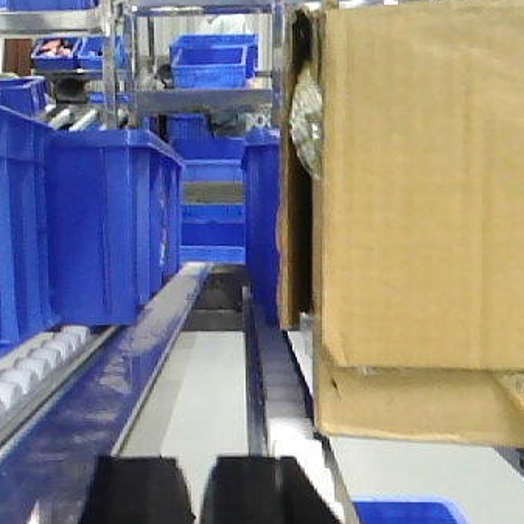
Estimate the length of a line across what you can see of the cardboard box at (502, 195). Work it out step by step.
Real size: about 19.1 cm
Opposite edges: (502, 0), (502, 443)
Size in the image = 443 - 0 = 443 px
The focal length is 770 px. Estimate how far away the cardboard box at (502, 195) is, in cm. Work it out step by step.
Distance = focal length * real size / size in the image = 770 * 19.1 / 443 = 33.2 cm
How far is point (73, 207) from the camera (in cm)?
66.1
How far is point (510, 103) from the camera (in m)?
0.331
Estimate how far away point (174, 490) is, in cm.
10.2
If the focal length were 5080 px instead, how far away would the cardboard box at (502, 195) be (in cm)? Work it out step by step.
Distance = focal length * real size / size in the image = 5080 * 19.1 / 443 = 219.0 cm
